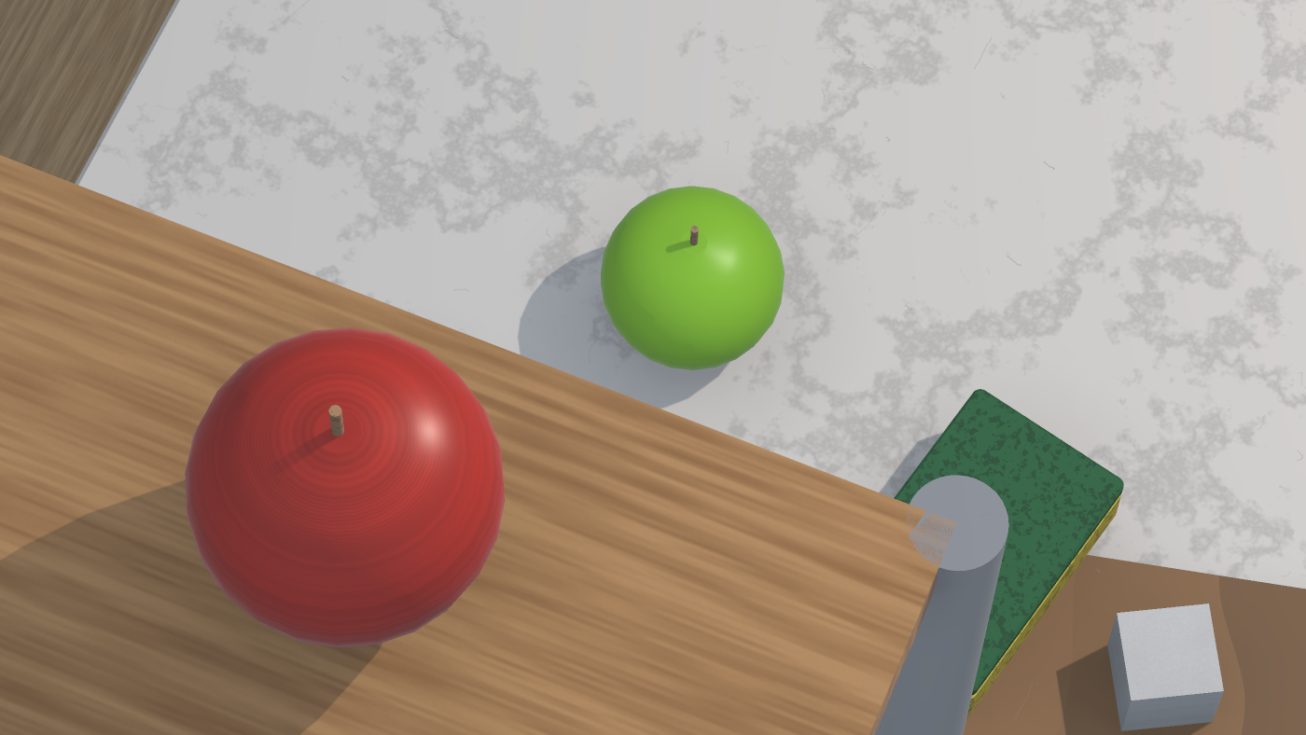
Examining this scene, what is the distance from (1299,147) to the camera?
161.6cm

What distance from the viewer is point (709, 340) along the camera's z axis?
154.1 cm

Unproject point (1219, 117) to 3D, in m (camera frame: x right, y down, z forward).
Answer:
(0.197, -0.087, 1.620)

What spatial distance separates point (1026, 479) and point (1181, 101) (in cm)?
16.9

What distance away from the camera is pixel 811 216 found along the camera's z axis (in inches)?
63.11

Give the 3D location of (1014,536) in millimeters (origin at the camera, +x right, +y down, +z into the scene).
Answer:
(118, 55, 1526)

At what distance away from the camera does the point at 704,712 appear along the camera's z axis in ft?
3.144

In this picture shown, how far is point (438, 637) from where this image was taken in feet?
3.163

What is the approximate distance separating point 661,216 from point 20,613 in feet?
1.973

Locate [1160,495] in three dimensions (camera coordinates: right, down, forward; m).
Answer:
(0.170, 0.043, 1.563)

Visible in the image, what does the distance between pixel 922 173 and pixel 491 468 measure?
69.4 centimetres

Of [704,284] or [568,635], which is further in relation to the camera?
[704,284]

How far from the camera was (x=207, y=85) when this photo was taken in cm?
162.0

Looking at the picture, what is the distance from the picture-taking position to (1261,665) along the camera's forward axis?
5.043 feet

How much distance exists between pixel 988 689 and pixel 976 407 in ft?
0.307

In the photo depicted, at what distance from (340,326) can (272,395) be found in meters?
0.070

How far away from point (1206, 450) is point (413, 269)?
276mm

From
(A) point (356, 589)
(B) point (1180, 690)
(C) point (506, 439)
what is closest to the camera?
(A) point (356, 589)

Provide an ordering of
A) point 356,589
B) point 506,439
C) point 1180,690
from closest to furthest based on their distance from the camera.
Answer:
1. point 356,589
2. point 506,439
3. point 1180,690

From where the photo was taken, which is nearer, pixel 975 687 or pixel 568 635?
pixel 568 635

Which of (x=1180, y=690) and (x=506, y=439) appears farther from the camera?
(x=1180, y=690)

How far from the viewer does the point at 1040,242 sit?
63.00 inches

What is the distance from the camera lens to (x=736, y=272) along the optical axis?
153.6cm
